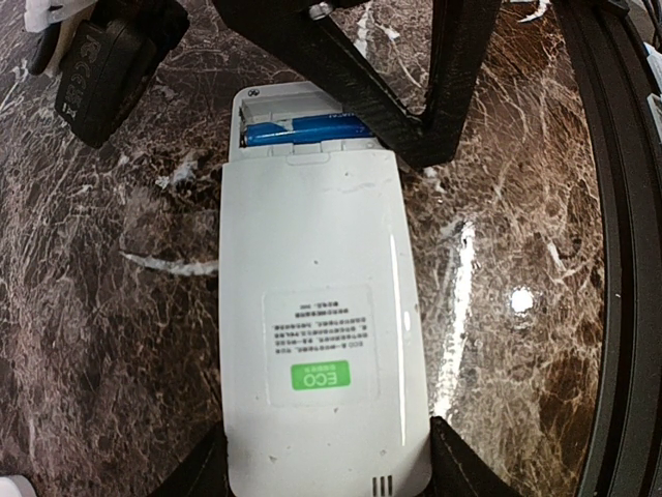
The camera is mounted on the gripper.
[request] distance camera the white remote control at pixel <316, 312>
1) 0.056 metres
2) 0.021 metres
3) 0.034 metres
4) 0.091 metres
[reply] 4
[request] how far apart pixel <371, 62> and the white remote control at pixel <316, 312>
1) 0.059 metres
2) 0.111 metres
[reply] 2
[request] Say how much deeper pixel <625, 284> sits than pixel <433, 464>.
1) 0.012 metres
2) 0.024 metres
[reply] 2
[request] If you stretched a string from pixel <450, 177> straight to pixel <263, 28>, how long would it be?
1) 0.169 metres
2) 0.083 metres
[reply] 2
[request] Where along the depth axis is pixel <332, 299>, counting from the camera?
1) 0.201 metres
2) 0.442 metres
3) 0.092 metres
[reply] 3
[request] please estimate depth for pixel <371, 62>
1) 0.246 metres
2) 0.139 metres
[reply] 2
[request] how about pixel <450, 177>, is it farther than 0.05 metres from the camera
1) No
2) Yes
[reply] 2
